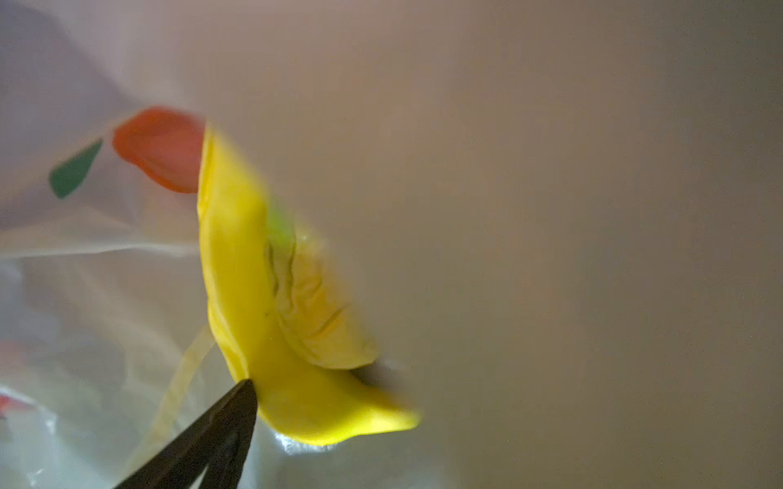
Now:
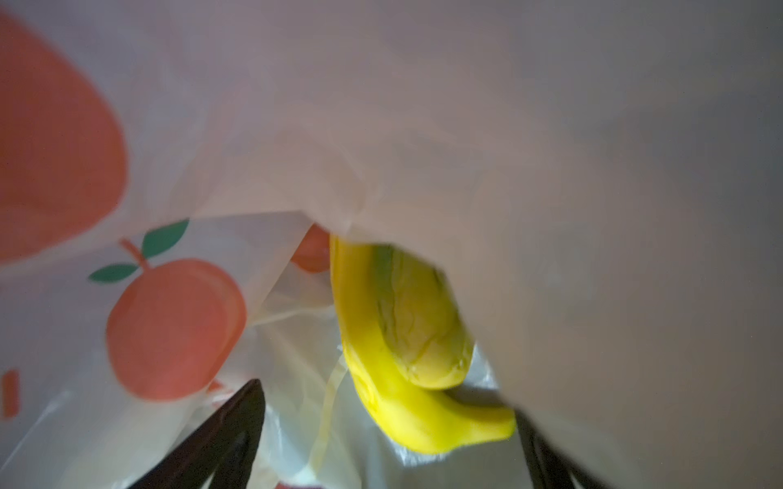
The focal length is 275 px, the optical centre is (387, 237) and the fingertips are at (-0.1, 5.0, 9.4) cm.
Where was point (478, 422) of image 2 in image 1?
[382, 409]
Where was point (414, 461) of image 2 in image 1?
[298, 448]
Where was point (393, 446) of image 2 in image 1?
[273, 434]
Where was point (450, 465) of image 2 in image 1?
[339, 456]
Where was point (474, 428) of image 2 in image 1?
[376, 416]
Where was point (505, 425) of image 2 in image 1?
[412, 413]
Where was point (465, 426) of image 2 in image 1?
[365, 410]
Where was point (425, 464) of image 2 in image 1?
[311, 452]
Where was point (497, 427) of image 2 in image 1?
[404, 415]
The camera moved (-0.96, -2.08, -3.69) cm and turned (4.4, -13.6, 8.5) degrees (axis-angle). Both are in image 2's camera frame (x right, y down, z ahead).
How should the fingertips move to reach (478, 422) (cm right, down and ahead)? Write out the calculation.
Match in image 1: (382, 409)
Lens distortion: small, but non-square pixels can throw off triangulation
Depth by eye ≈ 13.4 cm
Right of the camera ≈ 4.5 cm
Down from the camera ≈ 8.5 cm
Offset = (right, down, depth) − fingertips = (4.5, 8.5, 13.4) − (-0.1, 5.0, 9.4) = (4.6, 3.5, 4.0) cm
Between the fingers? no
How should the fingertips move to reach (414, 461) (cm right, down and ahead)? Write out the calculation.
Match in image 1: (298, 448)
Lens distortion: small, but non-square pixels can throw off triangulation
Depth by eye ≈ 15.9 cm
Right of the camera ≈ 1.6 cm
Down from the camera ≈ 12.2 cm
Offset = (right, down, depth) − fingertips = (1.6, 12.2, 15.9) − (-0.1, 5.0, 9.4) = (1.7, 7.2, 6.5) cm
Between the fingers? no
